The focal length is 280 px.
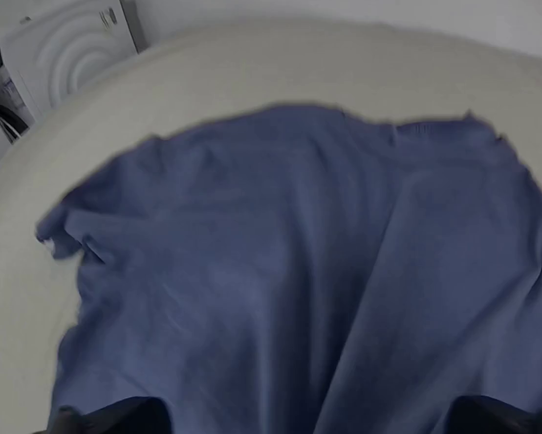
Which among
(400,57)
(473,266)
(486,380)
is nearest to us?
(486,380)

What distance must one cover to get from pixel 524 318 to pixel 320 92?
0.986 ft

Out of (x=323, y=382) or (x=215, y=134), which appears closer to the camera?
(x=323, y=382)

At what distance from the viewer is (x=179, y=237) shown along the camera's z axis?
0.627ft

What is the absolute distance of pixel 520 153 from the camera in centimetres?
20.2

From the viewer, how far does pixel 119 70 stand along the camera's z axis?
0.655 meters

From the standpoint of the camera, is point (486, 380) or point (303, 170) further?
point (303, 170)

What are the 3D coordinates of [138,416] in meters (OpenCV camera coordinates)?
(-0.041, 0.054, 0.060)

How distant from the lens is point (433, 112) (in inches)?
10.07

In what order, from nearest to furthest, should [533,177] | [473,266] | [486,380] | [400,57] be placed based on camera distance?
[486,380]
[473,266]
[533,177]
[400,57]

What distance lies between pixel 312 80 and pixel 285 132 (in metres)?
0.140

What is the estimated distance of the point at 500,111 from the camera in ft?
0.850

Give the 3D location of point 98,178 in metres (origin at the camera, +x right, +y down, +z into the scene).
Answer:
(-0.177, -0.045, 0.254)

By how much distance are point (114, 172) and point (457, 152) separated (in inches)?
12.65

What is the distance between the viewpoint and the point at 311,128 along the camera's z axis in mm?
245

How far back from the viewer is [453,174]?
0.614ft

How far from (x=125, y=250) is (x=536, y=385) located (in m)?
0.294

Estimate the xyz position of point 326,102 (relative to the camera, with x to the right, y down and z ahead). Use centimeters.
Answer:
(5.7, -12.8, 28.8)

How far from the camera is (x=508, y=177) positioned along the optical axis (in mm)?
178

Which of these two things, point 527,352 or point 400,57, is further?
point 400,57

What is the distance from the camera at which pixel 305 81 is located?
13.22 inches

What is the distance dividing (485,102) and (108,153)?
0.479 metres

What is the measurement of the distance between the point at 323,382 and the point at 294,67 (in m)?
0.400
